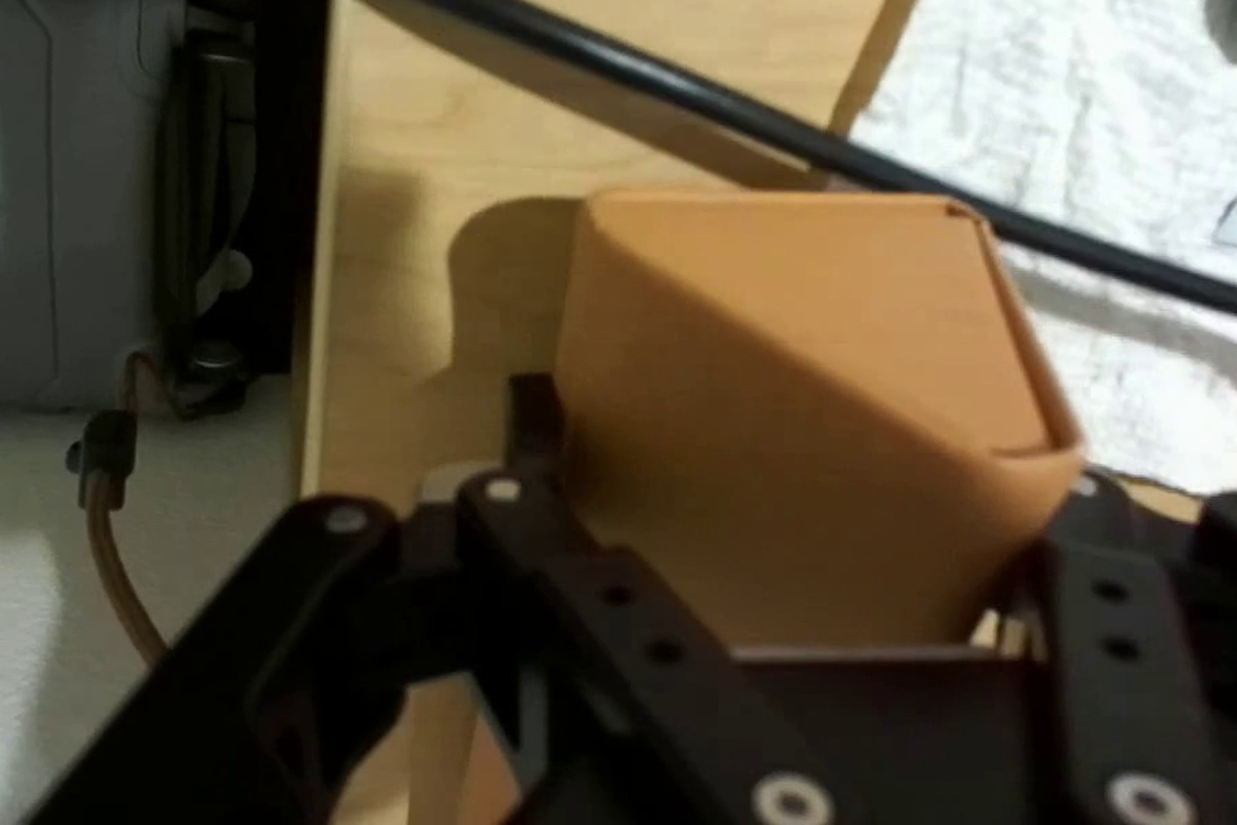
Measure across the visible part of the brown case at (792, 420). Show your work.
True size ≈ 6.8 cm
Endpoints: (567, 420), (1076, 420)
Apparent size = 1076 - 567 = 509 px
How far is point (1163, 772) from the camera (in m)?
0.072
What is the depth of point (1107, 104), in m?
0.179
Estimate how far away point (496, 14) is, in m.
0.142
